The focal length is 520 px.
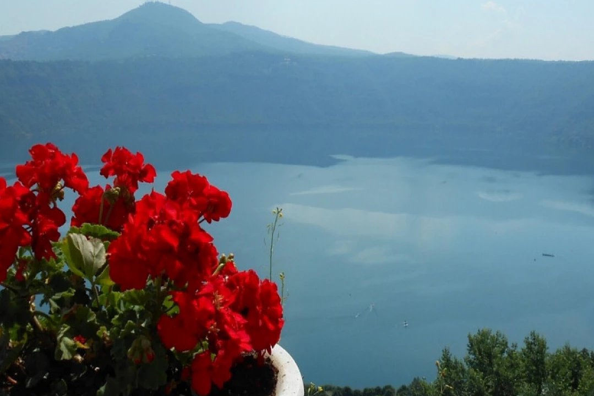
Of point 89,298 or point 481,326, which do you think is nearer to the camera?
point 89,298

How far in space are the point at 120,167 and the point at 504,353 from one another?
137 inches

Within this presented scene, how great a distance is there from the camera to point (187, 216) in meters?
0.63

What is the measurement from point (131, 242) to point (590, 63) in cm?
9027

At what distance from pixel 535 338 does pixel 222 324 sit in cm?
254

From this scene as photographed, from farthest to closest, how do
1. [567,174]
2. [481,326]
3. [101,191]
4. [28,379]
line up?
[567,174] > [481,326] > [101,191] > [28,379]

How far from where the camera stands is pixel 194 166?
4435cm

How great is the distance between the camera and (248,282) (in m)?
0.79

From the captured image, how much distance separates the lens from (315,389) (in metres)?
1.59

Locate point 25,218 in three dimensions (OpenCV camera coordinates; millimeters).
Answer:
(-370, 29, 703)

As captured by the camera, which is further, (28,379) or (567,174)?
(567,174)

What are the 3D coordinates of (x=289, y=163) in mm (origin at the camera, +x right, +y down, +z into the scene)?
(-687, -3249, 49158)

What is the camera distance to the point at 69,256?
2.48ft

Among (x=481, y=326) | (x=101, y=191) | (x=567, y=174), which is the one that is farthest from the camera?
(x=567, y=174)

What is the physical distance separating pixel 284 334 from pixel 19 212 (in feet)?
56.0

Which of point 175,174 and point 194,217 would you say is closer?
point 194,217

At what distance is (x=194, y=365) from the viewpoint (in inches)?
27.5

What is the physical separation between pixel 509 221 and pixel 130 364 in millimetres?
33080

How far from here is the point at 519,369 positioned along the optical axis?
8.58 feet

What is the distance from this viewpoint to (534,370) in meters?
2.56

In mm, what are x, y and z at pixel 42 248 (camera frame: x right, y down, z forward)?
(-373, 74, 756)

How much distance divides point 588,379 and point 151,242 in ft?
7.15

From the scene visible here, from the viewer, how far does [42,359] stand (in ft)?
2.49
